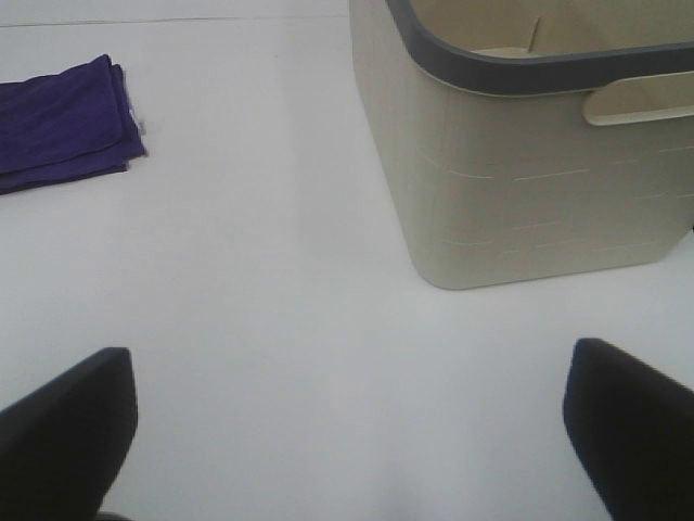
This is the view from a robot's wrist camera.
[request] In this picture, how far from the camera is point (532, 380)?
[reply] Roughly 38.0 centimeters.
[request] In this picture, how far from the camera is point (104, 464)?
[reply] Roughly 10.5 centimeters.
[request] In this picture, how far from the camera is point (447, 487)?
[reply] Roughly 33.4 centimeters.
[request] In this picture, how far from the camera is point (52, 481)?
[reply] Roughly 8.8 centimeters.
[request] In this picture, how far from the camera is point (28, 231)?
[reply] Roughly 45.9 centimeters.
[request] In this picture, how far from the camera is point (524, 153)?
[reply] Roughly 30.5 centimeters.
